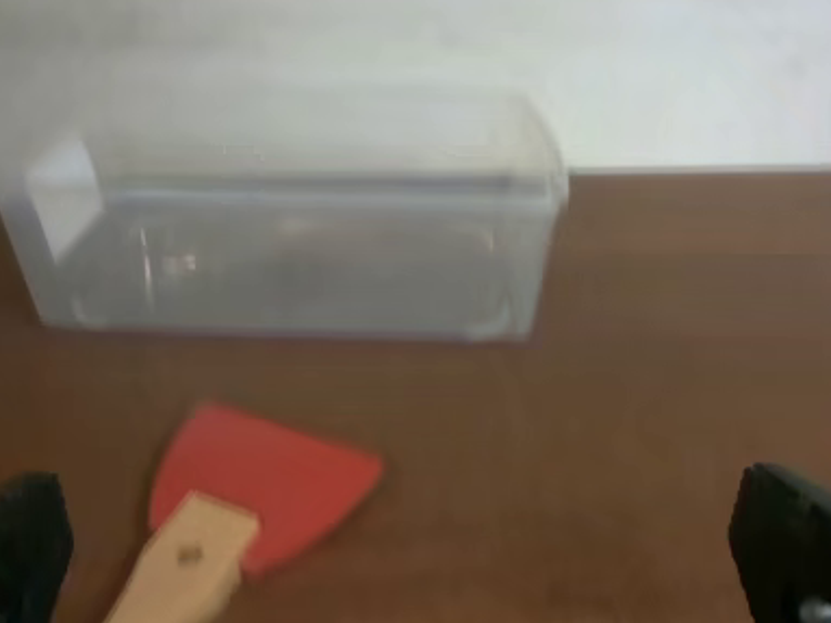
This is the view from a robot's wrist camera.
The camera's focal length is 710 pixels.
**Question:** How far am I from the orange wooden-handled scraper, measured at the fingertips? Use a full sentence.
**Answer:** The gap between the jaw tips and the orange wooden-handled scraper is about 22.5 centimeters.

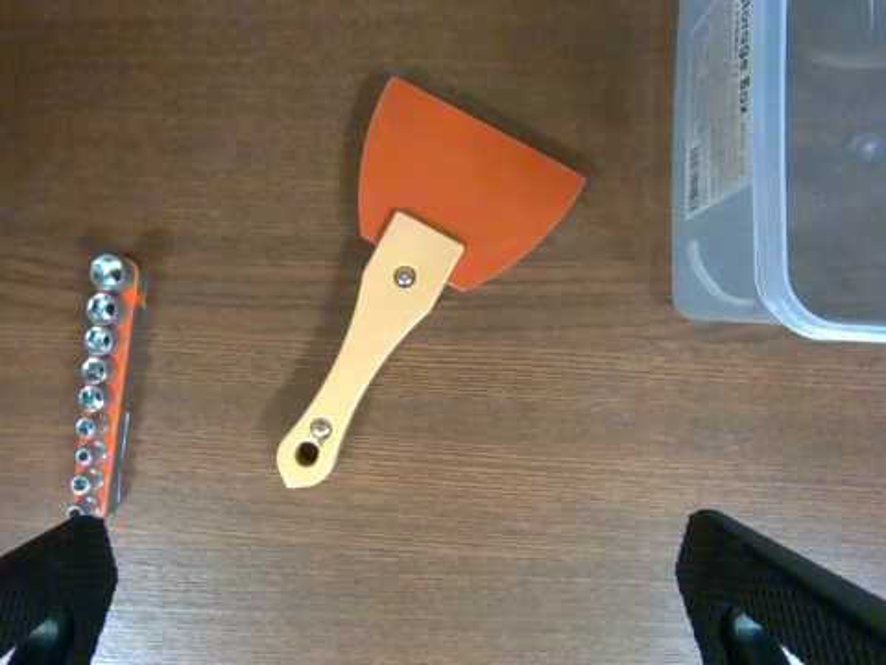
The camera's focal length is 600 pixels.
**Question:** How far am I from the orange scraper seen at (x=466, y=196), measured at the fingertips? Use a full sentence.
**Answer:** The gap between the jaw tips and the orange scraper is about 19.5 centimeters.

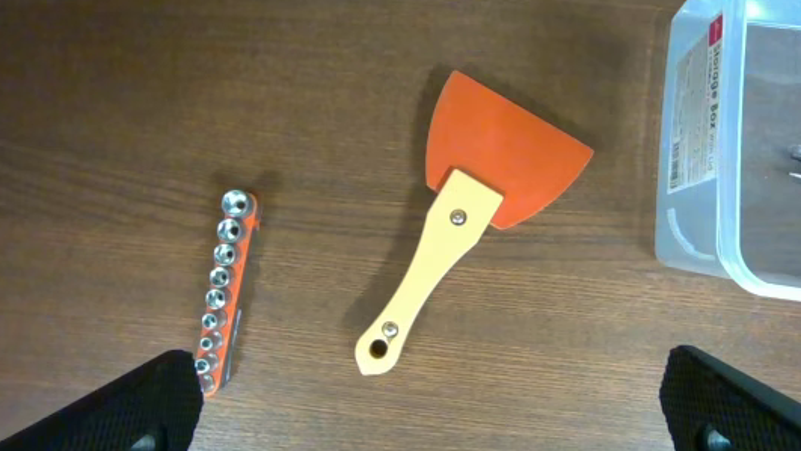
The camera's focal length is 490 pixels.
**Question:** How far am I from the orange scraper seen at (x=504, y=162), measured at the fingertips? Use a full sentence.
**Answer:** The gap between the jaw tips and the orange scraper is about 20.9 centimeters.

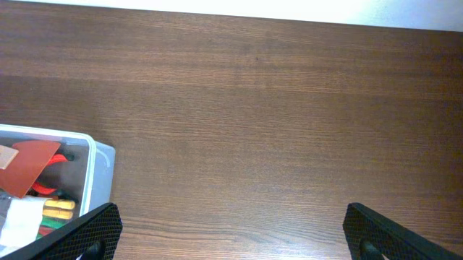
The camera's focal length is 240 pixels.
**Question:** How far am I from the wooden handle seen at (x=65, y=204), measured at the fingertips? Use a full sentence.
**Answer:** The gap between the jaw tips and the wooden handle seen at (x=65, y=204) is about 38.3 centimeters.

